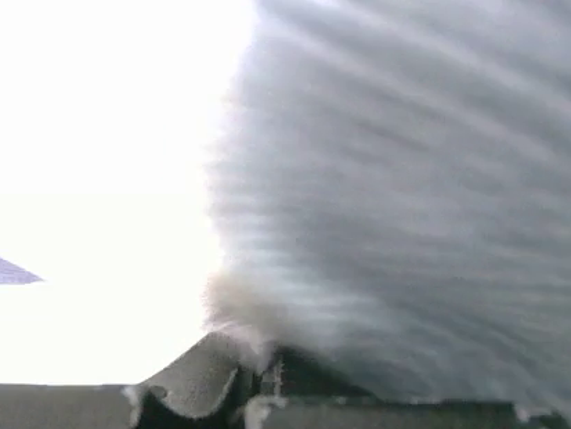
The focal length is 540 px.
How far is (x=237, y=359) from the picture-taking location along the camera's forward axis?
9.1cm

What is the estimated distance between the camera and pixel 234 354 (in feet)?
0.304

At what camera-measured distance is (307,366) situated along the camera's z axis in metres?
0.088

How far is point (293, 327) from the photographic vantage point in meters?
0.105

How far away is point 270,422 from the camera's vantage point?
0.032 meters
